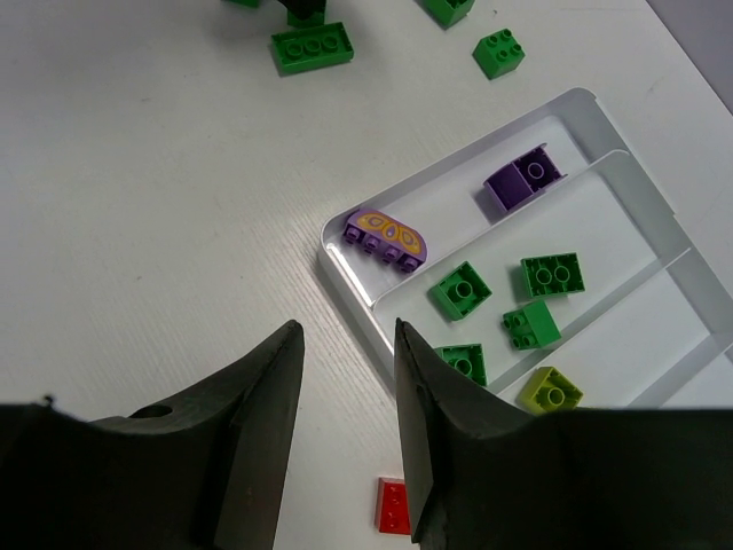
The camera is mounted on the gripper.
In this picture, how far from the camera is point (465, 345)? approximately 12.8in
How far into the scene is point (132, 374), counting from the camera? approximately 12.1in
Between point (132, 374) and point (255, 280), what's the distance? approximately 4.2in
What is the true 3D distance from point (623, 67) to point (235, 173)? approximately 15.4in
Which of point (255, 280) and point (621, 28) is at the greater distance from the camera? point (621, 28)
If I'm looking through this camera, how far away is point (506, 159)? approximately 15.5in
